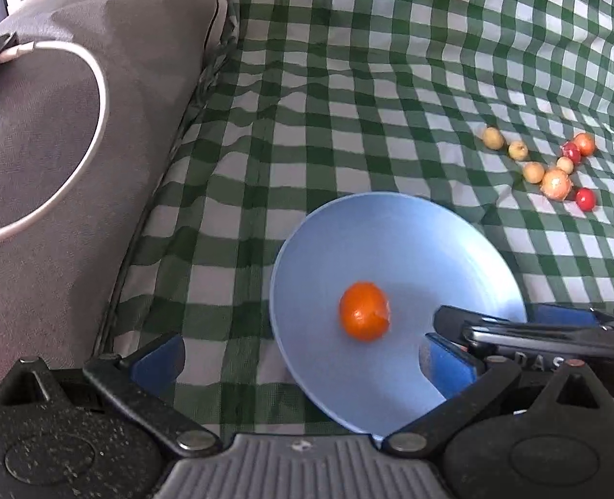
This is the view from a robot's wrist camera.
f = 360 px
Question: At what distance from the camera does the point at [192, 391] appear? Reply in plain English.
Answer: Roughly 0.197 m.

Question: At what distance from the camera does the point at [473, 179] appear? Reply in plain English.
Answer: Roughly 0.348 m.

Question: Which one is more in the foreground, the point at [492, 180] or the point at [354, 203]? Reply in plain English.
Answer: That would be the point at [354, 203].

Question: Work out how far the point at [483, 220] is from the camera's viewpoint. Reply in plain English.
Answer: Its depth is about 0.318 m.

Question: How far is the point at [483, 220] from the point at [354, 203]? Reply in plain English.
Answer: Around 0.141 m, point to point.

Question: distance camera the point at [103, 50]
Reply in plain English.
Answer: 0.182 m.

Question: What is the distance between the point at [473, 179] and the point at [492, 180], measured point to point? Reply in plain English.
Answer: ~0.026 m

